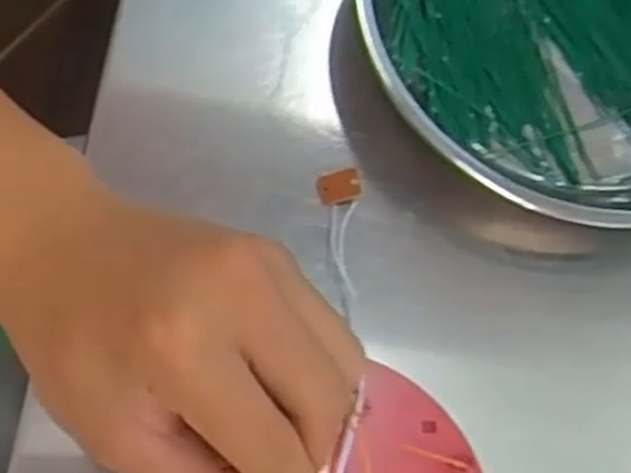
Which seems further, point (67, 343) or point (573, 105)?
point (573, 105)

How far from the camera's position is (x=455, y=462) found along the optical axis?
31.6cm

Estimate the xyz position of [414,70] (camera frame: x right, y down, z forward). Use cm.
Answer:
(4.1, -6.9, 35.7)

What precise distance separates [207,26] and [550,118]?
0.492 feet

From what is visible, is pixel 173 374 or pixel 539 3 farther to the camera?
pixel 539 3

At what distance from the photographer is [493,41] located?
0.366 metres

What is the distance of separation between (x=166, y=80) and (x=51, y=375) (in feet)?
0.474

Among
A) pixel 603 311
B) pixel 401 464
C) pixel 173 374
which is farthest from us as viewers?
pixel 603 311

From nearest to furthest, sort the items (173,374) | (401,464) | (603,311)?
1. (173,374)
2. (401,464)
3. (603,311)

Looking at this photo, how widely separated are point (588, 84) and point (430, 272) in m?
0.105

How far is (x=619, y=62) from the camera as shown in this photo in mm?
373

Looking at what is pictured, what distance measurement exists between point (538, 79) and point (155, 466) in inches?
8.73

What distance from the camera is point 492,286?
360 mm

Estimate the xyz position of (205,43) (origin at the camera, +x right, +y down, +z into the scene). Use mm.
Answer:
(-47, -82, 364)

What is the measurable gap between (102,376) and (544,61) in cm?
22.9

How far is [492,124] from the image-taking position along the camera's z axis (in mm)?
358

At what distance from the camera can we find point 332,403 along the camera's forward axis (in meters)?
0.263

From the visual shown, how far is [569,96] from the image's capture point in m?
0.367

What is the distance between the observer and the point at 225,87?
0.364 m

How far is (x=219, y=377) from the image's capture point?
243mm

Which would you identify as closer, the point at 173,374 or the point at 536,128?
the point at 173,374

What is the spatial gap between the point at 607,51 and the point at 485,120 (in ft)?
0.214

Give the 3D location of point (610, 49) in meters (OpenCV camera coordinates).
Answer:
(0.126, -0.080, 0.373)
